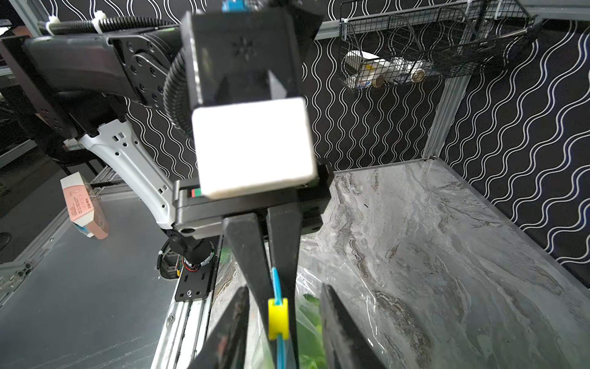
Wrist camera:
The gripper-frame vertical offset from the gripper line to the yellow slider located at (278, 317) comes out to 0.2 inches down.
Relative to the camera, the yellow slider located at (278, 317) sits at a depth of 3.7 inches.
